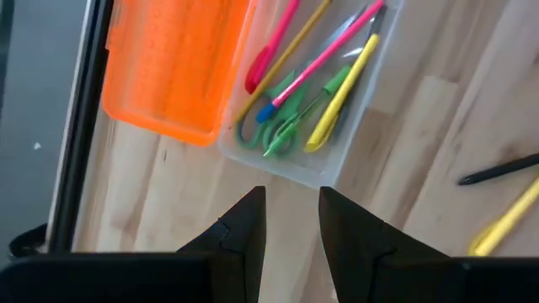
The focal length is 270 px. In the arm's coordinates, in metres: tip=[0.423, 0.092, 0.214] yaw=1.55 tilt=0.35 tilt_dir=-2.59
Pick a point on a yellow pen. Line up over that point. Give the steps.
Yellow pen: pixel (318, 137)
Where the gripper would land: (316, 161)
Offset right in the picture ≈ 0.002 m
Offset up in the picture ≈ 0.026 m
Picture right, in the arm's axes = (cos(yaw), sin(yaw)) = (cos(1.55), sin(1.55)) = (0.021, 1.000)
Picture up, in the arm's axes = (-sin(yaw), cos(yaw)) = (-1.000, 0.021)
Move = offset right × picture right + offset up × picture up = 0.002 × (0.021, 1.000) + 0.026 × (-1.000, 0.021) = (-0.026, 0.003) m
Target = tip + move = (0.423, 0.092) + (-0.026, 0.003) = (0.397, 0.095) m
Length of the move = √((-0.026)² + 0.003²) = 0.026 m
Lined up before moving (within 0.02 m)? 0.026 ≥ 0.02, so no
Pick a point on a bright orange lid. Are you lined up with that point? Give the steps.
Bright orange lid: pixel (177, 42)
Where the gripper would land: (316, 161)
Offset right in the picture ≈ -0.157 m
Offset up in the picture ≈ 0.135 m
Picture right, in the arm's axes = (cos(yaw), sin(yaw)) = (cos(1.55), sin(1.55)) = (0.021, 1.000)
Picture up, in the arm's axes = (-sin(yaw), cos(yaw)) = (-1.000, 0.021)
Move = offset right × picture right + offset up × picture up = -0.157 × (0.021, 1.000) + 0.135 × (-1.000, 0.021) = (-0.138, -0.154) m
Target = tip + move = (0.423, 0.092) + (-0.138, -0.154) = (0.285, -0.062) m
Length of the move = √((-0.138)² + (-0.154)²) = 0.207 m
Lined up (within 0.02 m)? 0.207 ≥ 0.02, so no
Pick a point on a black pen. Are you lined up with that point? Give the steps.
Black pen: pixel (523, 163)
Where the gripper would land: (316, 161)
Offset right in the picture ≈ 0.205 m
Offset up in the picture ≈ 0.000 m
Picture right, in the arm's axes = (cos(yaw), sin(yaw)) = (cos(1.55), sin(1.55)) = (0.021, 1.000)
Picture up, in the arm's axes = (-sin(yaw), cos(yaw)) = (-1.000, 0.021)
Move = offset right × picture right + offset up × picture up = 0.205 × (0.021, 1.000) + 0.000 × (-1.000, 0.021) = (0.004, 0.205) m
Target = tip + move = (0.423, 0.092) + (0.004, 0.205) = (0.427, 0.297) m
Length of the move = √(0.004² + 0.205²) = 0.205 m
Lined up (within 0.02 m)? 0.205 ≥ 0.02, so no
